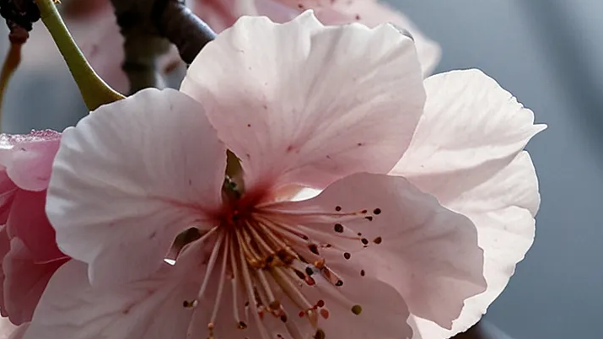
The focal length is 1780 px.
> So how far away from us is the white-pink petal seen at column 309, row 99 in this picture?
About 0.117 m
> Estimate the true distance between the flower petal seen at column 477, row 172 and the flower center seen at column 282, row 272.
About 0.017 m
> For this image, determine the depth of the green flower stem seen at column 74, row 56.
About 0.118 m
